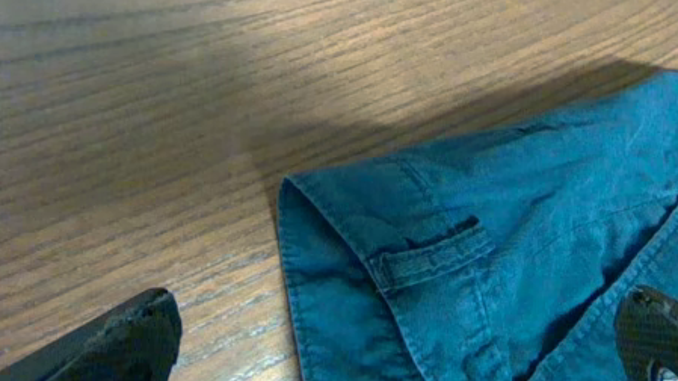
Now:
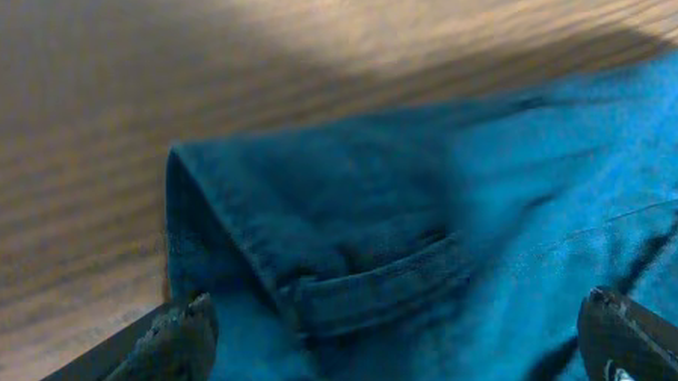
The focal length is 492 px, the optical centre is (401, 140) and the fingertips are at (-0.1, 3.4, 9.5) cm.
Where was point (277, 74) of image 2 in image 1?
[344, 123]
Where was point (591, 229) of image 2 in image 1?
[591, 221]
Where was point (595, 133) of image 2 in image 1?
[585, 147]
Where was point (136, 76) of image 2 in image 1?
[248, 132]
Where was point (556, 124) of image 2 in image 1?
[552, 143]
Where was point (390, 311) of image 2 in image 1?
[440, 272]
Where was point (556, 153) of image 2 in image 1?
[553, 163]
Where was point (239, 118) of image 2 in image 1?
[319, 156]
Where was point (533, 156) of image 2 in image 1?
[535, 167]
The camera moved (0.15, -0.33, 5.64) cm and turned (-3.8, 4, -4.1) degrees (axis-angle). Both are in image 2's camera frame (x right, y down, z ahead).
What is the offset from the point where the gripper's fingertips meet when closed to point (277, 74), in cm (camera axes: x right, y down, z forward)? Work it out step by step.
In image 1: (344, 123)
Lens distortion: small
With the camera's turn undone = (344, 123) rotated by (3.8, -4, 4.1) degrees = (311, 85)
Shift in x = 311 - 277 = 34 px
Pixels from centre = 311 - 401 = -90 px
Depth = (focal length * move right - pixels from centre * move ahead) / shift = (492 * 0.15 - (-90) * 5.64) / 34 = (73.8 - (-507.6)) / 34 = 581.4 / 34 = 17.1 cm
Right of the camera = (x - centre x) * depth / focal length = (277 - 401) * 17.1 / 492 = -4.3 cm
Down from the camera = (y - centre y) * depth / focal length = (74 - 140) * 17.1 / 492 = -2.3 cm
Offset = (right, down, depth) - fingertips = (-4.3, -2.3, 17.1) - (-0.1, 3.4, 9.5) = (-4.2, -5.7, 7.6) cm
Is that point where the fingertips would close? no
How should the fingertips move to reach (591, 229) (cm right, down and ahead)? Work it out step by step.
In image 1: (591, 221)
Lens distortion: small
With the camera's turn undone = (591, 221) rotated by (3.8, -4, 4.1) degrees = (546, 198)
Shift in x = 546 - 591 = -45 px
Pixels from centre = 546 - 401 = 145 px
Depth = (focal length * move right - pixels from centre * move ahead) / shift = (492 * 0.15 - 145 * 5.64) / (-45) = (73.8 - 817.8) / (-45) = -744 / (-45) = 16.5 cm
Right of the camera = (x - centre x) * depth / focal length = (591 - 401) * 16.5 / 492 = 6.4 cm
Down from the camera = (y - centre y) * depth / focal length = (229 - 140) * 16.5 / 492 = 3.0 cm
Offset = (right, down, depth) - fingertips = (6.4, 3.0, 16.5) - (-0.1, 3.4, 9.5) = (6.5, -0.4, 7.0) cm
Is that point where the fingertips would close? no
